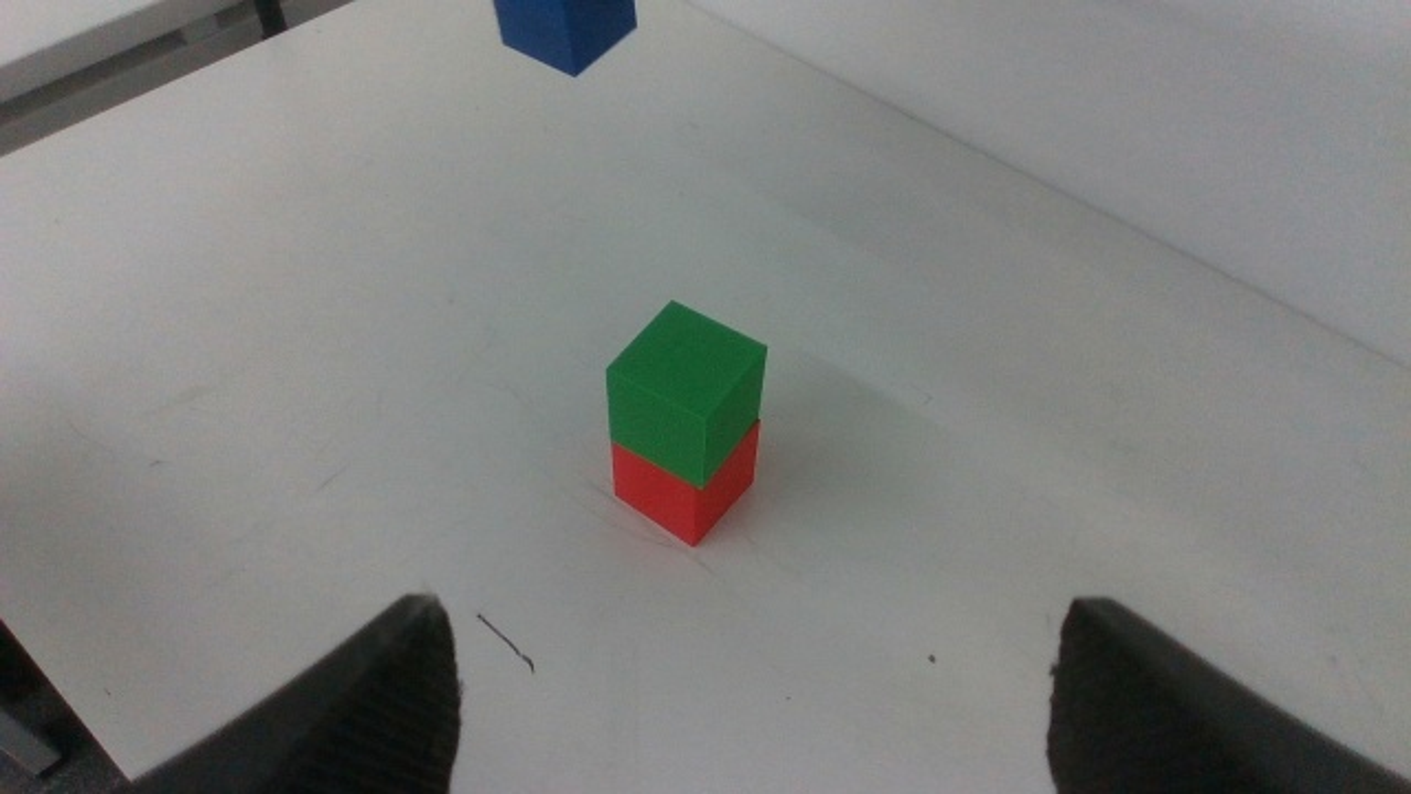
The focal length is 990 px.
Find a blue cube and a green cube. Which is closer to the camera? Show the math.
Blue cube: pixel (552, 40), depth ≈ 48.1 cm
Green cube: pixel (688, 371), depth ≈ 41.2 cm
Compare the depths: 41.2 < 48.1
Closer to the camera: green cube
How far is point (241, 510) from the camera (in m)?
0.476
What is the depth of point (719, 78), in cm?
73.6
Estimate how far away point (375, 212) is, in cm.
61.9
